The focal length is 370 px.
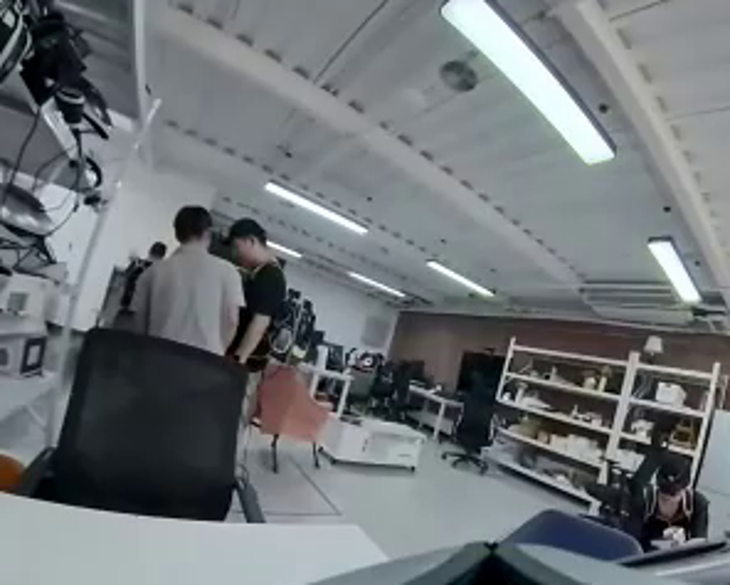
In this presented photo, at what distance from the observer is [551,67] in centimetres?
148.2

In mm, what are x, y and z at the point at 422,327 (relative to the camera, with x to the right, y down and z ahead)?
(930, 556, 6063)

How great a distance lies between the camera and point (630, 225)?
109.18 inches

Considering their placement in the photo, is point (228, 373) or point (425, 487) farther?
point (425, 487)

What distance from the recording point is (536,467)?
415.2cm

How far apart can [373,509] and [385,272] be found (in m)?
3.623

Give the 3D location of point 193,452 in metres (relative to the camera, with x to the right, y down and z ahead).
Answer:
(-0.503, 0.427, 1.003)

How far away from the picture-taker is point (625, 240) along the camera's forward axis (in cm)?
301.8

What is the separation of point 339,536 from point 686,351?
4655 millimetres

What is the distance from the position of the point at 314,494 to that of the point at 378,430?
1142 millimetres

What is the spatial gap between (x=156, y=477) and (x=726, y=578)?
118.5 centimetres

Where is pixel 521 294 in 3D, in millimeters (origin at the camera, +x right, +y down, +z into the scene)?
(2154, -11, 4900)

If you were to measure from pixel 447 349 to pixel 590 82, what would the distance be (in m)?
4.271

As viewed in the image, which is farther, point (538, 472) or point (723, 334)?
point (538, 472)

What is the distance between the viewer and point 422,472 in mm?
3784

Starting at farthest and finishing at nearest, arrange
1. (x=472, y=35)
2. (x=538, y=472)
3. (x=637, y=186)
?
(x=538, y=472)
(x=637, y=186)
(x=472, y=35)

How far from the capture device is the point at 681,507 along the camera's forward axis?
131.8 cm

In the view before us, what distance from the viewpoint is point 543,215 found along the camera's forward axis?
3335 mm

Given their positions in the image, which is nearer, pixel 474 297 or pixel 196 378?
pixel 196 378

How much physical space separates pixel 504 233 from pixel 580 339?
1.935 metres

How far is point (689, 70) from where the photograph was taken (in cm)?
133.0

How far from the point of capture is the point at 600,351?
158.96 inches

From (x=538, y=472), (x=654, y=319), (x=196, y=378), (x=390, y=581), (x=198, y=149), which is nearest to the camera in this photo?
(x=390, y=581)
